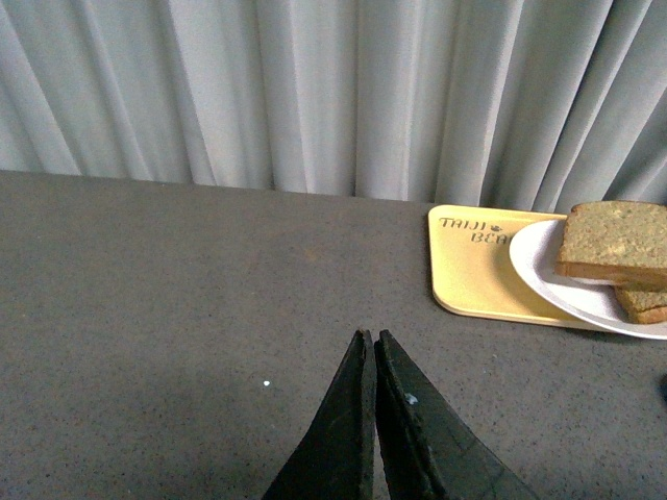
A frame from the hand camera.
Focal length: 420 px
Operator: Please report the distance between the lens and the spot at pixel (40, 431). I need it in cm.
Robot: 32.0 cm
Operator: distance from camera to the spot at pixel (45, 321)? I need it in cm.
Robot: 42.2 cm
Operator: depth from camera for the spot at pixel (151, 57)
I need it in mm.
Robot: 577 mm
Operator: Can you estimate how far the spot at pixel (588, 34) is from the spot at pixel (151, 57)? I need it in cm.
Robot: 55.1 cm
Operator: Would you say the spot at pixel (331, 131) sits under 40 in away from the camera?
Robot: Yes
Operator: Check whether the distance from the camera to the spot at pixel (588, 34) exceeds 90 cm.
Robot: No
